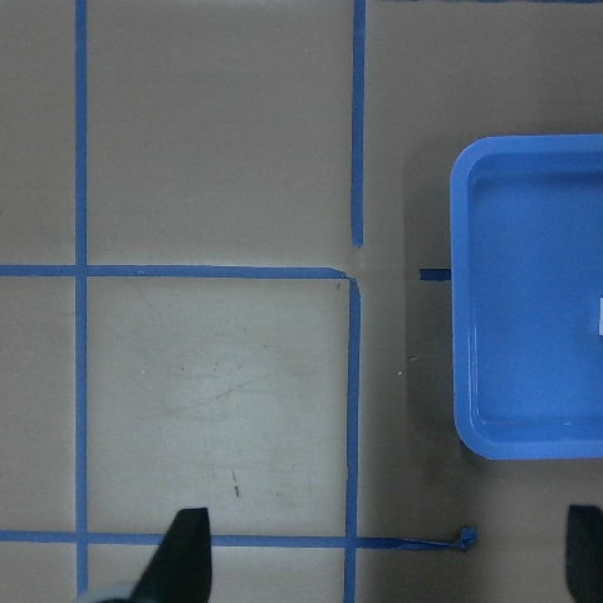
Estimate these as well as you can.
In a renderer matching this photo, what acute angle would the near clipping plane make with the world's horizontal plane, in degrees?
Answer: 6°
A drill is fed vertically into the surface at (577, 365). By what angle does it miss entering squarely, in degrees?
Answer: 0°
